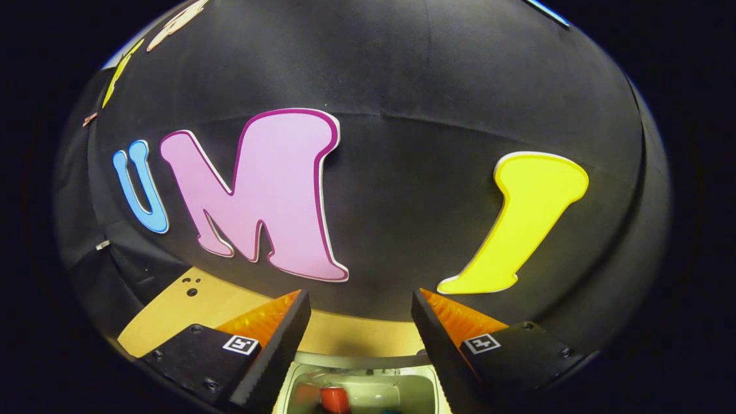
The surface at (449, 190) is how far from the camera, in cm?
That's 21.3 cm.
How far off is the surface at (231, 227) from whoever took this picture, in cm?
The camera is 30.1 cm from the surface at (231, 227).
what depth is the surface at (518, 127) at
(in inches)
Approximately 6.3 in.
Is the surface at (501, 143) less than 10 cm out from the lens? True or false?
false
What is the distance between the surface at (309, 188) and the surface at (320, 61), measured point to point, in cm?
That's roughly 16.3 cm.
